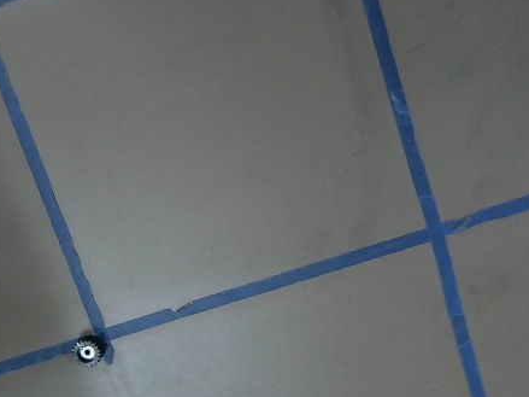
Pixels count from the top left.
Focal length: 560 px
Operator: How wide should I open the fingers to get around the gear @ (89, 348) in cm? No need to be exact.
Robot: about 2 cm
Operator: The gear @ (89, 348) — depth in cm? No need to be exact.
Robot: about 41 cm
